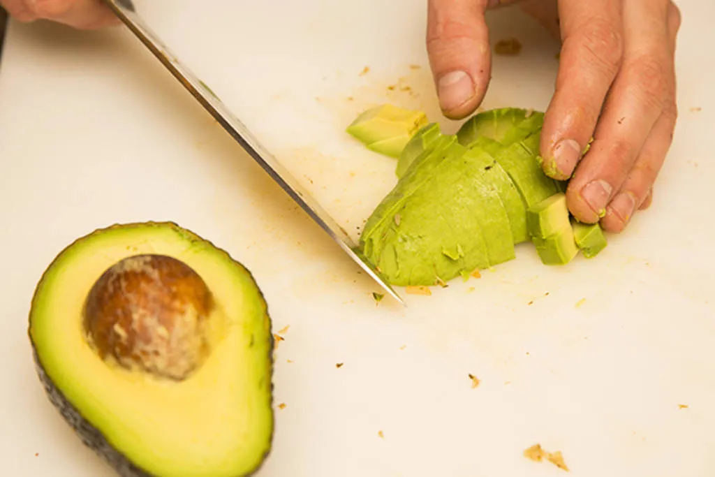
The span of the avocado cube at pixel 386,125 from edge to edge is 1.7cm.
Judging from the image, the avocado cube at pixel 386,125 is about 2.9cm long.
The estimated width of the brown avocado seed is 3.5cm.
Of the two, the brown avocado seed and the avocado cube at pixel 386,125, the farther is the avocado cube.
